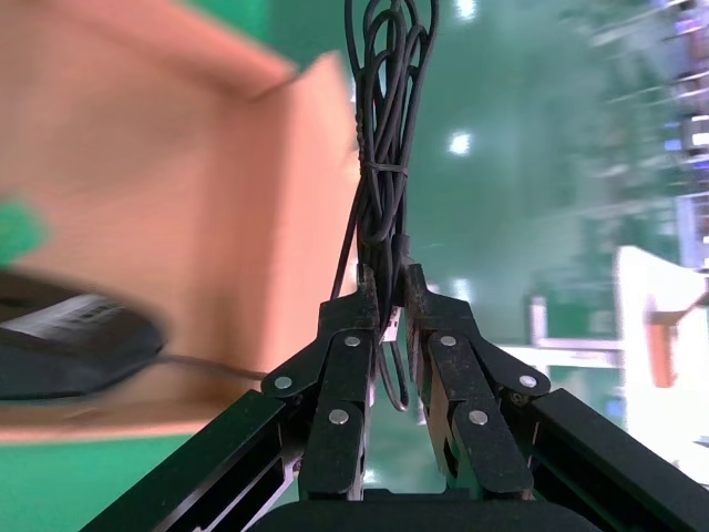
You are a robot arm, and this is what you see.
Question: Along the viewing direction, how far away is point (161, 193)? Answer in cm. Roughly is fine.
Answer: 34cm.

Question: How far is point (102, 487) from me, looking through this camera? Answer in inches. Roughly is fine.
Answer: 12in.

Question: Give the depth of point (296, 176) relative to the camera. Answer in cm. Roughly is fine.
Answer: 34cm.

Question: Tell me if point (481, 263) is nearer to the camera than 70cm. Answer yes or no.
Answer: No.

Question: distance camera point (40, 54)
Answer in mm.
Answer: 289mm.

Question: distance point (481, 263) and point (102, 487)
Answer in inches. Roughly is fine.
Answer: 60in.

